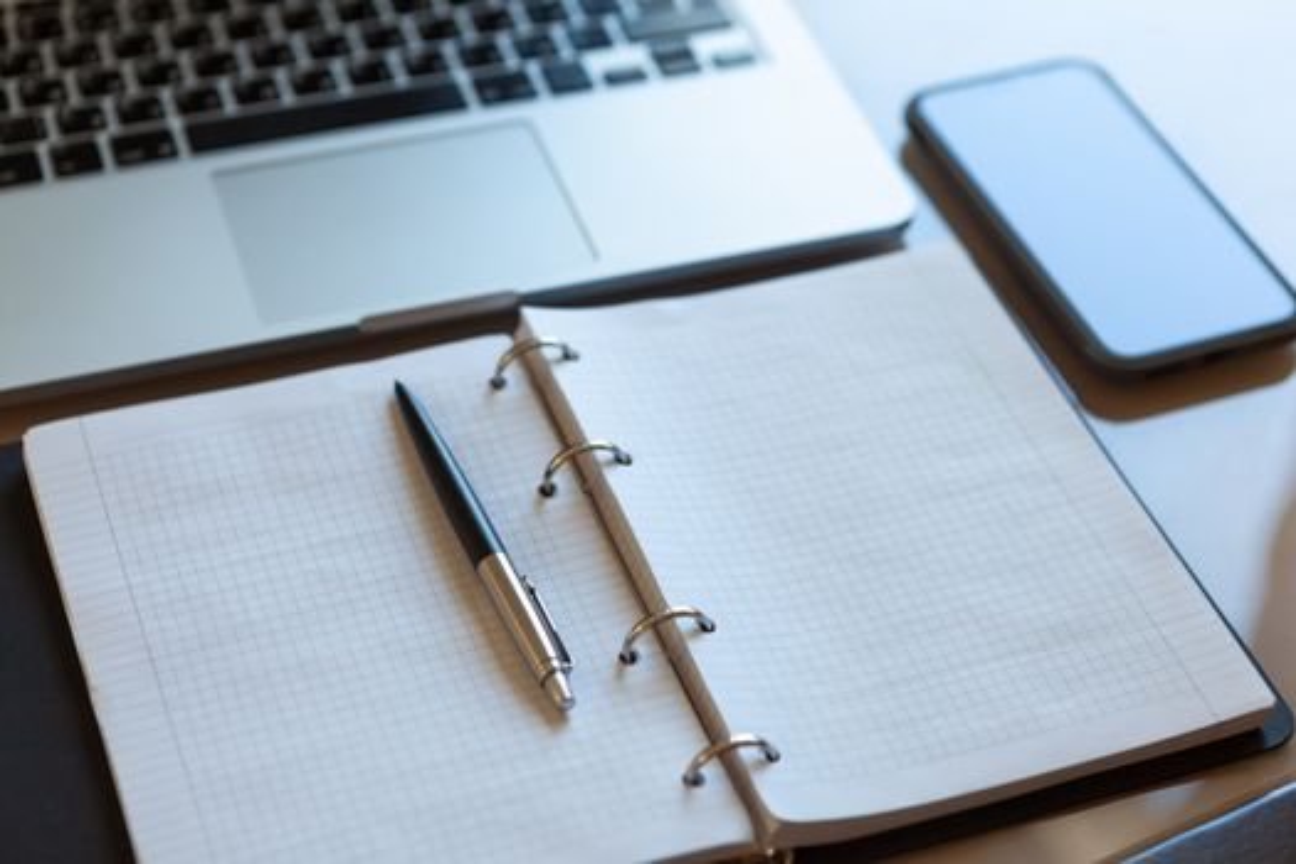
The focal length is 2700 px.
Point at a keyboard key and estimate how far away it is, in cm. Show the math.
Position in the image: (324, 117)
Edges: (188, 137), (460, 95)
Span in pixels = sqrt((460 - 188)^2 + (137 - 95)^2) = 275 px
Real span ≈ 9.1 cm
Distance = focal length * real span / span in pixels = 2700 * 9.1 / 275 = 89.3 cm
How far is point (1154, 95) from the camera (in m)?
0.969
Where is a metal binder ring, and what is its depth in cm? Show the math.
Position in the image: (724, 749)
Edges: (685, 768), (771, 744)
Span in pixels = sqrt((771 - 685)^2 + (768 - 744)^2) = 89 px
Real span ≈ 2.4 cm
Distance = focal length * real span / span in pixels = 2700 * 2.4 / 89 = 72.8 cm
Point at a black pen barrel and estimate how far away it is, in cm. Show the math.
Position in the image: (448, 480)
Edges: (398, 381), (487, 554)
Span in pixels = sqrt((487 - 398)^2 + (554 - 381)^2) = 195 px
Real span ≈ 5.6 cm
Distance = focal length * real span / span in pixels = 2700 * 5.6 / 195 = 77.5 cm
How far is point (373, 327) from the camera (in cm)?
83.9
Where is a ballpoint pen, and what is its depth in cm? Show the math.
Position in the image: (490, 556)
Edges: (396, 383), (571, 707)
Span in pixels = sqrt((571 - 396)^2 + (707 - 383)^2) = 368 px
Real span ≈ 10.3 cm
Distance = focal length * real span / span in pixels = 2700 * 10.3 / 368 = 75.6 cm
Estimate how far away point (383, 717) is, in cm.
73.1
